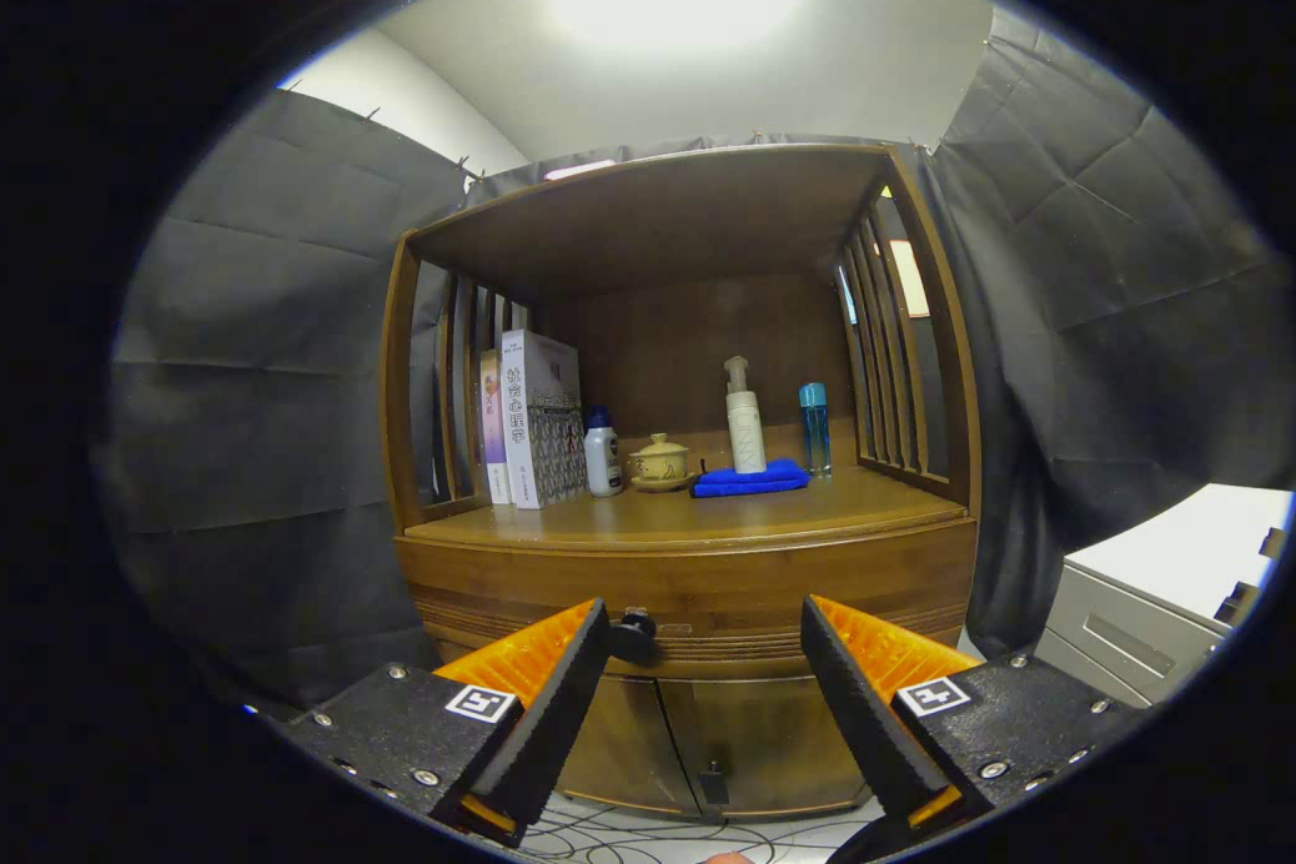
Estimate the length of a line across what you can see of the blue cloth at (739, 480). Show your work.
Physical size ≈ 13.1 cm
Endpoints: (691, 488), (805, 471)
Size in pixels = √((805 - 691)² + (488 - 471)²) = 115 px
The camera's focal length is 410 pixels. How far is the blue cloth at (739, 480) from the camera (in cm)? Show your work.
Depth = focal length × physical size / size in pixels = 410 × 13.1 / 115 = 46.7 cm
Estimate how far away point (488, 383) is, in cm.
48.5
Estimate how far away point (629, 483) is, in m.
0.590
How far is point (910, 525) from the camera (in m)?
0.273
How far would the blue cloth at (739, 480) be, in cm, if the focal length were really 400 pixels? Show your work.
Depth = focal length × physical size / size in pixels = 400 × 13.1 / 115 = 45.6 cm
